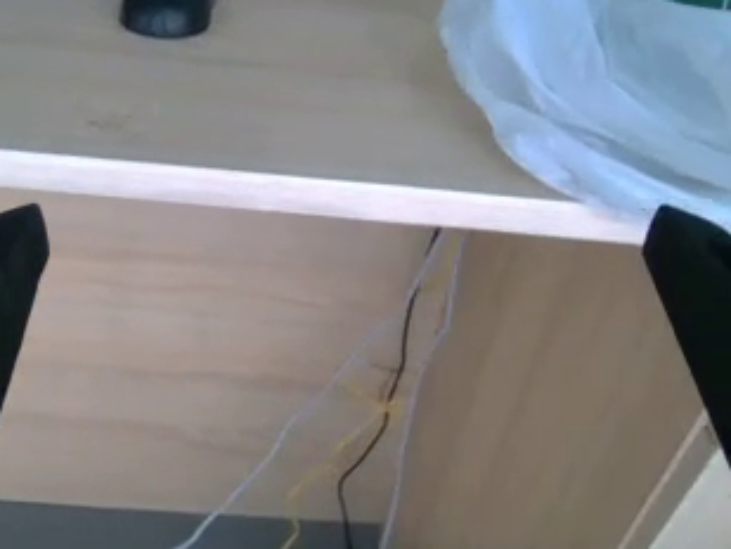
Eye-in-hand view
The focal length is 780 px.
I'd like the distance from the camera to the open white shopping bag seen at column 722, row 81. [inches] approximately 10.3 inches
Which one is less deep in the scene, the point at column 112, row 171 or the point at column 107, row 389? the point at column 112, row 171
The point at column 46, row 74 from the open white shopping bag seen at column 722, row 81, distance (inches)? approximately 10.9 inches
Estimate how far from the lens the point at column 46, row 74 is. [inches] approximately 13.3 inches
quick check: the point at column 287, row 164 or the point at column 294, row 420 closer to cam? the point at column 287, row 164
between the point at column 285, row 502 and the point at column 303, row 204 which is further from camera the point at column 285, row 502
